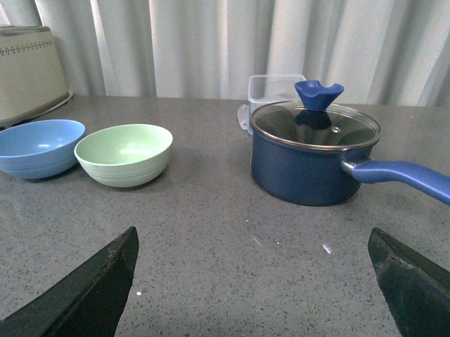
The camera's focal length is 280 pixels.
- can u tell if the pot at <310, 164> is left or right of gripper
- It's right for the pot at <310, 164>.
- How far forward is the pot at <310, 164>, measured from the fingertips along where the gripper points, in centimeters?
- 21.2 centimeters in the pointing direction.
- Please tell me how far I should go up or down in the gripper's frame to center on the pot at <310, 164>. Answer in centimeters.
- Move the gripper 8.6 centimeters down.
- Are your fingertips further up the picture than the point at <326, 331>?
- Yes.
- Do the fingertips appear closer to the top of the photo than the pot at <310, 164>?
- No.
